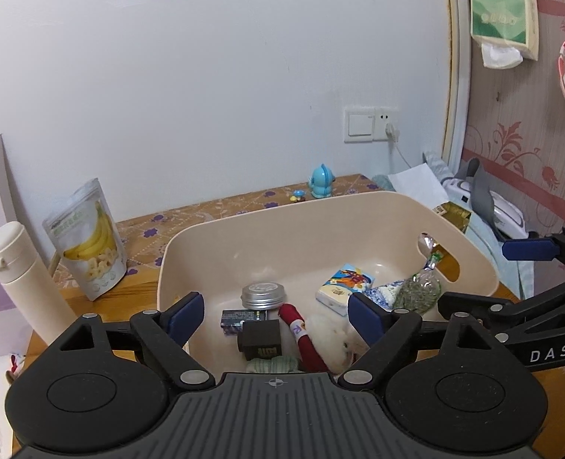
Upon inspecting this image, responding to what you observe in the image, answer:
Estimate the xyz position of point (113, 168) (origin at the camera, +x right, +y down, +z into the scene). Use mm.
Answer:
(-343, -124, 478)

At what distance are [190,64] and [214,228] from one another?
35.5cm

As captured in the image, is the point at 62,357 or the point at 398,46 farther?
the point at 398,46

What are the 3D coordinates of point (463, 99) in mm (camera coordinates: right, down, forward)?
(542, -388, 631)

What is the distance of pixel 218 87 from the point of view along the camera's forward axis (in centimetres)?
47.7

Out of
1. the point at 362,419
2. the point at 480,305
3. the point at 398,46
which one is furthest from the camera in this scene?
the point at 398,46

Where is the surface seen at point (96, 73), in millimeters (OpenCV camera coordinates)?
(-346, -293, 369)

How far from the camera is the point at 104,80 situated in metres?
0.384

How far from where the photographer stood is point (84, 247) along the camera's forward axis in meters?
0.322

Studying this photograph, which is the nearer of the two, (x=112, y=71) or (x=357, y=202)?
(x=357, y=202)

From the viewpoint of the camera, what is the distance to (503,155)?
0.567m

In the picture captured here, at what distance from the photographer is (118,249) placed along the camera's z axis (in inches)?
15.32

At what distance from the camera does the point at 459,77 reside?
605 mm

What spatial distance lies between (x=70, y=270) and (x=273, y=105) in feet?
1.573

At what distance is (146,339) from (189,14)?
545mm

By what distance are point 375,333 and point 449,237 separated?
0.723 ft

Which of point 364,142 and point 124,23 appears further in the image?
point 364,142

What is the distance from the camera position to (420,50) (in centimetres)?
56.2

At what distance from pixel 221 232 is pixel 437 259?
0.825 feet

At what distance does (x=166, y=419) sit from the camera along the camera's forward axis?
1.72 inches

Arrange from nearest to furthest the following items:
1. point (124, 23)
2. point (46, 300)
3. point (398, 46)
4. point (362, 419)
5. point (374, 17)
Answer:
1. point (362, 419)
2. point (46, 300)
3. point (124, 23)
4. point (374, 17)
5. point (398, 46)

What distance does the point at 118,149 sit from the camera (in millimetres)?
463

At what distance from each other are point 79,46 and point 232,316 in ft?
1.797
